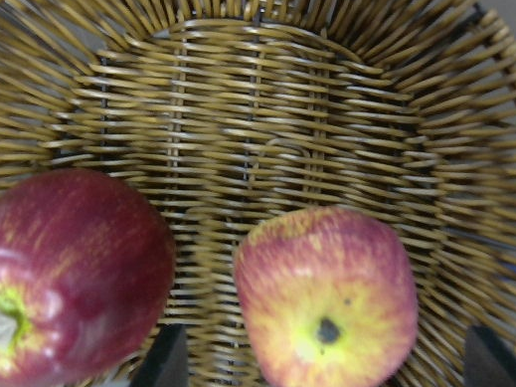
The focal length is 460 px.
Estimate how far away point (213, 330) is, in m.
0.216
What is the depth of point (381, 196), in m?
0.208
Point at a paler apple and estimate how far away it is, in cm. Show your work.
Location: (325, 302)
Opposite edges: (243, 321), (413, 284)
Size in the image = sqrt((413 - 243)^2 + (321 - 284)^2) = 174 px
Physical size ≈ 5.8 cm
Depth = focal length * physical size / size in the image = 460 * 5.8 / 174 = 15.3 cm
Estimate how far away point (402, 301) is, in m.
0.149
